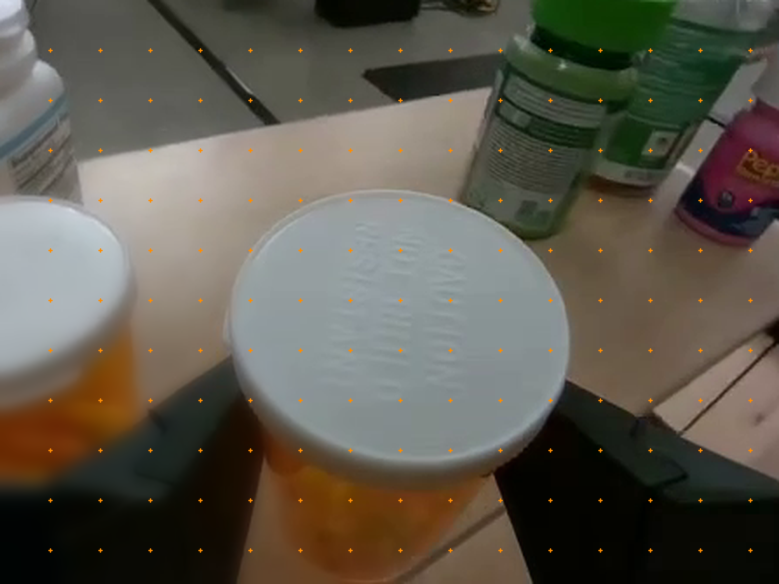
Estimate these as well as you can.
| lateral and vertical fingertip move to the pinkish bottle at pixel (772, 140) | 167 millimeters right / 30 millimeters up |
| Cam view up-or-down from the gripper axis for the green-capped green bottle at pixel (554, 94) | up |
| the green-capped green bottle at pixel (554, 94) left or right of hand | right |
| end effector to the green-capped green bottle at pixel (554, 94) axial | 108 millimeters |
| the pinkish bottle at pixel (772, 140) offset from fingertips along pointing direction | 133 millimeters |
